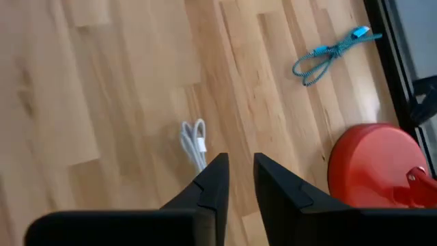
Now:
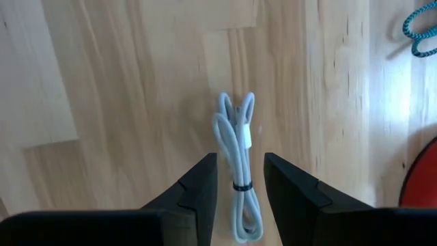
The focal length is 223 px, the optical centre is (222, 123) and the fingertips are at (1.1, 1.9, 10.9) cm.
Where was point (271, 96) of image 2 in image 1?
[216, 121]
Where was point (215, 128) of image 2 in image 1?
[181, 142]
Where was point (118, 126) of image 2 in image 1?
[124, 148]
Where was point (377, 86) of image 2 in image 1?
[288, 107]
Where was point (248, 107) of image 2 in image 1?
[198, 126]
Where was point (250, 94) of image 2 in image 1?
[200, 119]
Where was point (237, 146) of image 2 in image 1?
[194, 151]
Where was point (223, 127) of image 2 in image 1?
[185, 140]
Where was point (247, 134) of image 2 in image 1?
[201, 144]
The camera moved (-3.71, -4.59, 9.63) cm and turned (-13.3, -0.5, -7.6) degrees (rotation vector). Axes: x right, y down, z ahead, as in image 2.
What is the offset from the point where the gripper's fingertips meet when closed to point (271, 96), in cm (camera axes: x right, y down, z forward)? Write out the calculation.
Same point in image 1: (216, 121)
Lens distortion: small
With the camera's turn undone = (216, 121) rotated by (13.3, 0.5, 7.6) degrees = (222, 68)
Shift in x = 222 - 271 = -49 px
Pixels from centre = 222 - 222 = 0 px
Depth = (focal length × move right - pixels from centre × move ahead) / shift = (223 × (-3.71) - 0 × 9.63) / (-49) = (-827.33 - 0) / (-49) = -827.33 / (-49) = 16.9 cm
Right of the camera = (x - centre x) × depth / focal length = (271 - 222) × 16.9 / 223 = 3.7 cm
Down from the camera = (y - centre y) × depth / focal length = (96 - 123) × 16.9 / 223 = -2.0 cm
From the fingertips = (right, down, depth) - fingertips = (3.7, -2.0, 16.9) - (1.1, 1.9, 10.9) = (2.6, -3.9, 6.0) cm
Between the fingers? no
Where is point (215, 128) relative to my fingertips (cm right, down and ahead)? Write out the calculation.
Same point in image 1: (181, 142)
Lens distortion: small
With the camera's turn undone = (181, 142) rotated by (13.3, 0.5, 7.6) degrees = (184, 85)
Shift in y = 85 - 128 = -43 px
Pixels from centre = 85 - 123 = -38 px
Depth = (focal length × move down - pixels from centre × move ahead) / shift = (223 × (-4.59) - (-38) × 9.63) / (-43) = (-1023.57 - (-365.94)) / (-43) = -657.63 / (-43) = 15.3 cm
Right of the camera = (x - centre x) × depth / focal length = (215 - 222) × 15.3 / 223 = -0.5 cm
Down from the camera = (y - centre y) × depth / focal length = (128 - 123) × 15.3 / 223 = 0.3 cm
From the fingertips = (right, down, depth) - fingertips = (-0.5, 0.3, 15.3) - (1.1, 1.9, 10.9) = (-1.6, -1.6, 4.4) cm
Between the fingers? no
